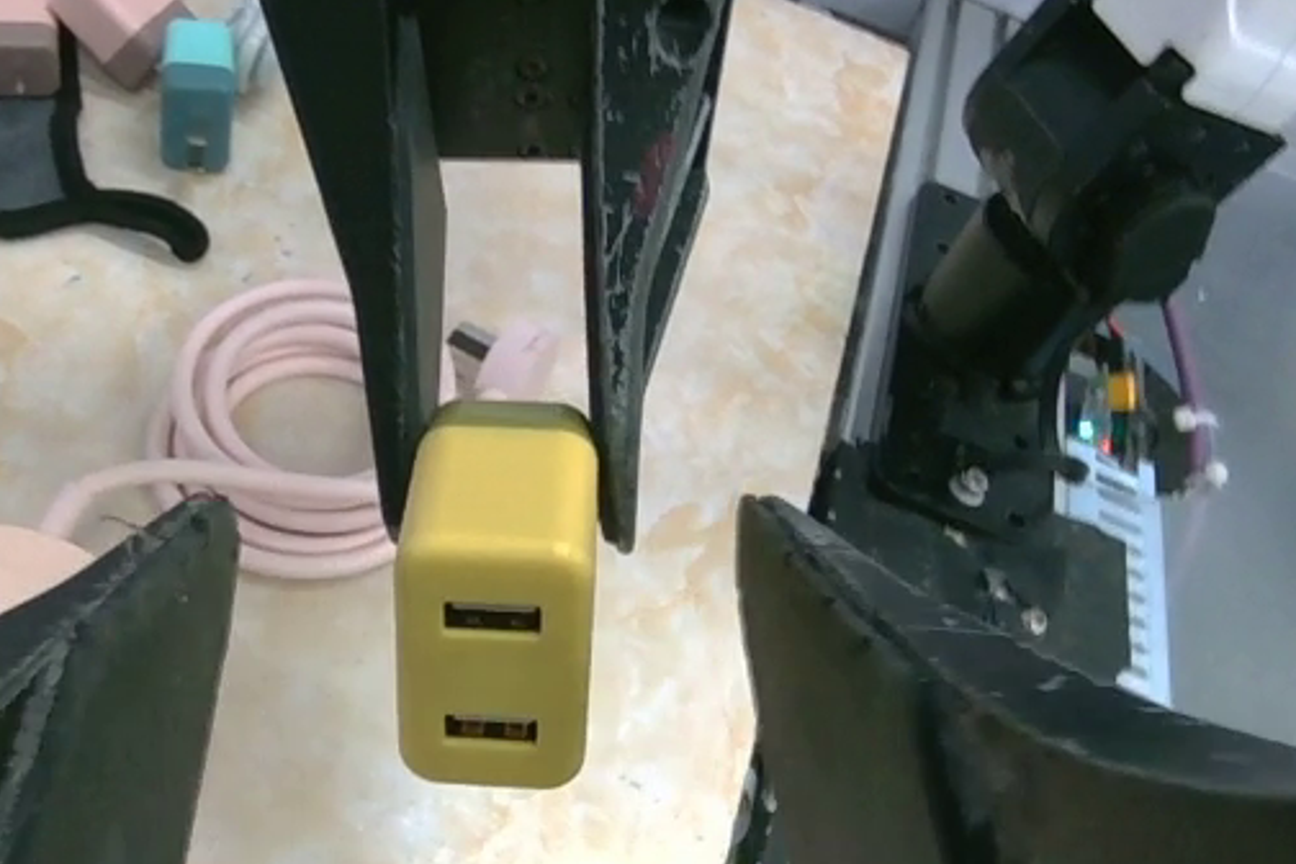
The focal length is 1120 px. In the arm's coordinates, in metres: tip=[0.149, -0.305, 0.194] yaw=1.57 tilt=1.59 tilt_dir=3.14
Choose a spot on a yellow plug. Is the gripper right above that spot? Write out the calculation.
Yellow plug: pixel (500, 543)
Spot straight below the gripper: (483, 522)
Offset right in the image ≈ 0.000 m
Offset up in the image ≈ -0.008 m
Image right, in the arm's axes = (cos(yaw), sin(yaw)) = (cos(1.57), sin(1.57)) = (0.001, 1.000)
Image up, in the arm's axes = (-sin(yaw), cos(yaw)) = (-1.000, 0.001)
Move = offset right × image right + offset up × image up = 0.000 × (0.001, 1.000) + (-0.008) × (-1.000, 0.001) = (0.008, 0.000) m
Goal = tip + move = (0.149, -0.305) + (0.008, 0.000) = (0.157, -0.305) m
Distance to move = √(0.008² + 0.000²) = 0.008 m
Lined up (within 0.02 m)? 0.008 < 0.02, so yes
